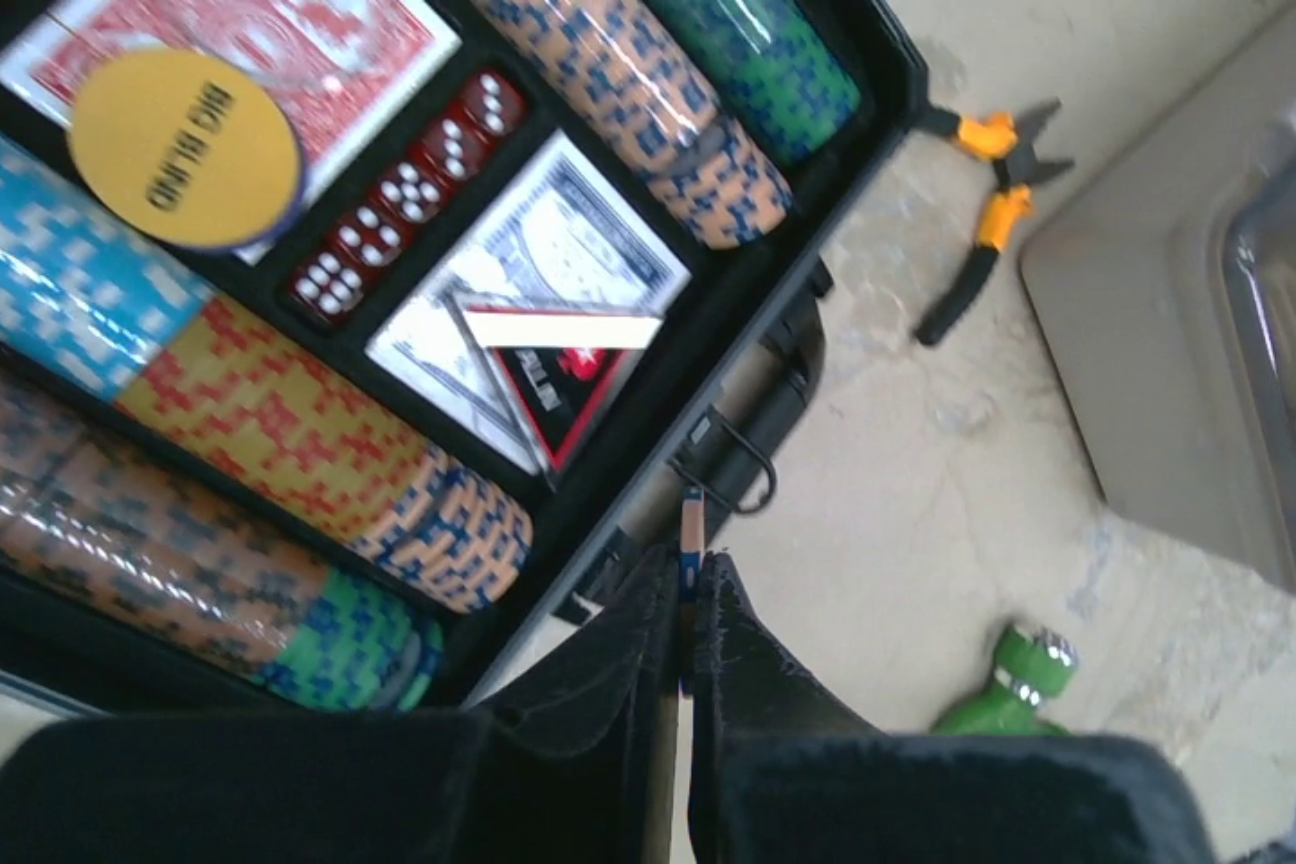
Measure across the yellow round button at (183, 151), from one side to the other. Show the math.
Physical size: about 4.8 cm
Edge pixels: (153, 236), (218, 58)
Apparent size = sqrt((218 - 153)^2 + (236 - 58)^2) = 189 px
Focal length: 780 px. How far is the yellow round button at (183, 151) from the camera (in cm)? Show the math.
Distance = focal length * physical size / apparent size = 780 * 4.8 / 189 = 19.8 cm
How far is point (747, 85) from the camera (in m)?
0.264
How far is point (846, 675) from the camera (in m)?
0.382
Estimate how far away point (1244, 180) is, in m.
0.300
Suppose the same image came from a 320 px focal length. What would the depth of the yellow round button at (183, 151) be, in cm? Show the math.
Distance = focal length * physical size / apparent size = 320 * 4.8 / 189 = 8.1 cm
